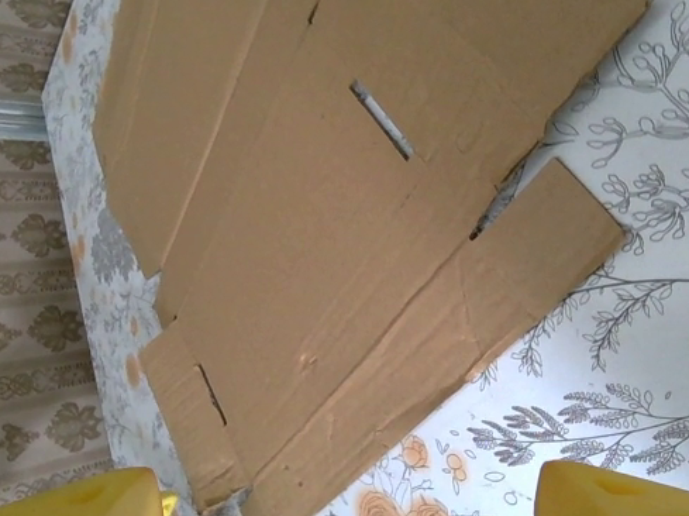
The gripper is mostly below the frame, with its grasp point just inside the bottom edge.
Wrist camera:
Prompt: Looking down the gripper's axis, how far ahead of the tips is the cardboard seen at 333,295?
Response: Around 222 mm.

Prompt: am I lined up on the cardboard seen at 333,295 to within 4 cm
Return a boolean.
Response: False

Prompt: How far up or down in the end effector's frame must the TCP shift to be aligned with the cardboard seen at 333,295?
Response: Down: 73 mm.

